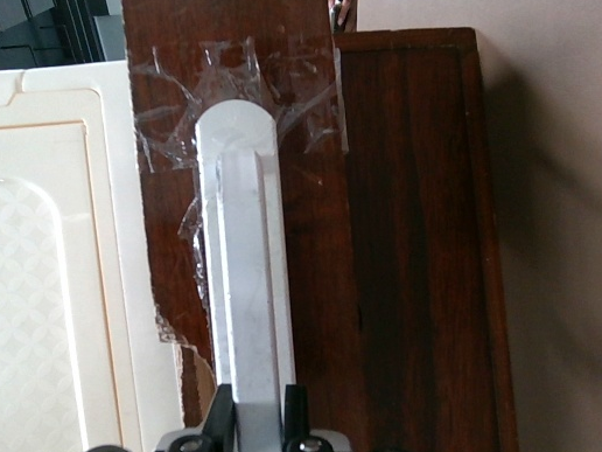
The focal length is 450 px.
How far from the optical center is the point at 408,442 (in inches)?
11.24

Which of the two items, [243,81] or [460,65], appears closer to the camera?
[243,81]

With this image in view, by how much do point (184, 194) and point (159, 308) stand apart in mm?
45

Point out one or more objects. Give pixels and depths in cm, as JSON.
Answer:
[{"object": "long white bar handle", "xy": [244, 258], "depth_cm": 13.8}]

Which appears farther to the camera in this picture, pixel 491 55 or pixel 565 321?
pixel 491 55

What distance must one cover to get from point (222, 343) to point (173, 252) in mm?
41

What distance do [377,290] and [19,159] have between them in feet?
0.763

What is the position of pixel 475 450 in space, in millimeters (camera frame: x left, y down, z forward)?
(-114, 147, 293)

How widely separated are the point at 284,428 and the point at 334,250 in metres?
0.073

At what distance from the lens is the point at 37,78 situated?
0.268 m

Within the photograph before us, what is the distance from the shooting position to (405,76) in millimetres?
288

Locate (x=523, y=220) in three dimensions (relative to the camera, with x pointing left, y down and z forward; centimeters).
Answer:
(-13.1, -0.3, 26.9)

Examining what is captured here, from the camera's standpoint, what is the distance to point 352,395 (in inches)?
7.27

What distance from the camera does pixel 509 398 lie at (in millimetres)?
297

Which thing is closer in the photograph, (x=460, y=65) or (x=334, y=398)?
(x=334, y=398)

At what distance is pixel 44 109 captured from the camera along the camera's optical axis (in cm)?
26.9

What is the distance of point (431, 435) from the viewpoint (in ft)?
0.943

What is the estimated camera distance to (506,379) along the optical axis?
29.6 centimetres
